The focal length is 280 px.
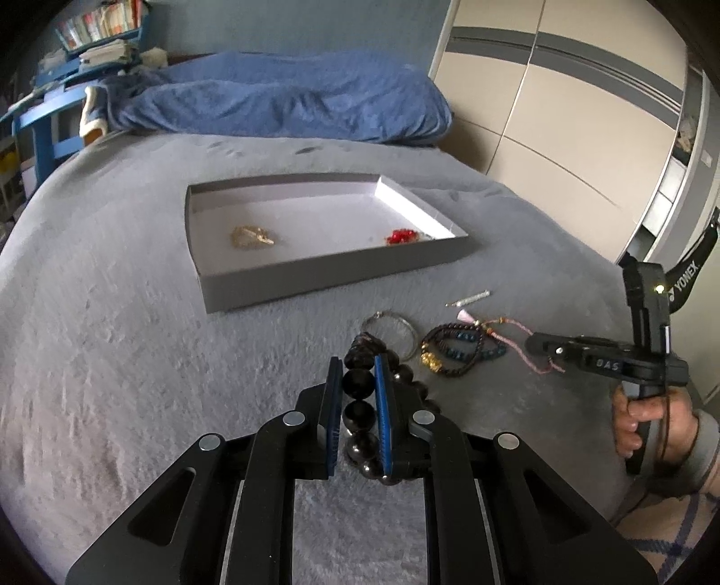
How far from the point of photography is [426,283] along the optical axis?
279mm

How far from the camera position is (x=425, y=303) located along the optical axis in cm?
25.5

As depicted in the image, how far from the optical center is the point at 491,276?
32.2 cm

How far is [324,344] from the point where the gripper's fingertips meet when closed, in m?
0.069

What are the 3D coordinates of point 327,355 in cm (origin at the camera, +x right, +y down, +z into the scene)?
(-2.3, 4.0, 18.9)

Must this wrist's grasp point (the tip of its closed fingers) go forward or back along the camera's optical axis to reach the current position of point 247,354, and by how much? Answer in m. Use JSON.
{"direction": "forward", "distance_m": 0.043}

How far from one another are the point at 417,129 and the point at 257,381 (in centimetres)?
100.4

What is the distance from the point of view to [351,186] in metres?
0.396

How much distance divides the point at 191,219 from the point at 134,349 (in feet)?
0.569

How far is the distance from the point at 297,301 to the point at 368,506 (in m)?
0.159

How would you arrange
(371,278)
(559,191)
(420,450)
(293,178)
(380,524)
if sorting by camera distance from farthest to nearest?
(559,191)
(293,178)
(371,278)
(380,524)
(420,450)

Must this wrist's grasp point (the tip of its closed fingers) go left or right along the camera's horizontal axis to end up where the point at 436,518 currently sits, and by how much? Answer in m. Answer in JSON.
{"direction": "right", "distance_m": 0.017}

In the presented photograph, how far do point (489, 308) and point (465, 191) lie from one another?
445mm

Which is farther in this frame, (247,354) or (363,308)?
(363,308)

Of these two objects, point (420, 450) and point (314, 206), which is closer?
point (420, 450)

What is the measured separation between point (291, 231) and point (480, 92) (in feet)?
5.657

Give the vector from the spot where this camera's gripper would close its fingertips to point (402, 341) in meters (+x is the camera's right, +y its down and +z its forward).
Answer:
(0.033, -0.001, 0.082)

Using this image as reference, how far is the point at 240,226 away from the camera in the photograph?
26.9 cm

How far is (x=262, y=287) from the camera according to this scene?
0.639ft

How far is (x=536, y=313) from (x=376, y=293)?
203mm

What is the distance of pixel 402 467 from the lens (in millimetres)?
66

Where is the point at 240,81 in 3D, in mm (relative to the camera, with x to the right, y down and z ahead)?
(-446, -806, 726)

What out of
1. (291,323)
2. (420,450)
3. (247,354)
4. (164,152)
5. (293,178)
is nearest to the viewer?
(420,450)

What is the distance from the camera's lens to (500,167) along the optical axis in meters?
1.305

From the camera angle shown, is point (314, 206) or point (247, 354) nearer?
point (247, 354)

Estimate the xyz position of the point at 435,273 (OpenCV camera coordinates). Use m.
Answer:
(0.082, -0.026, 0.296)

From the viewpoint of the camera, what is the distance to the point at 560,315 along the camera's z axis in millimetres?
297
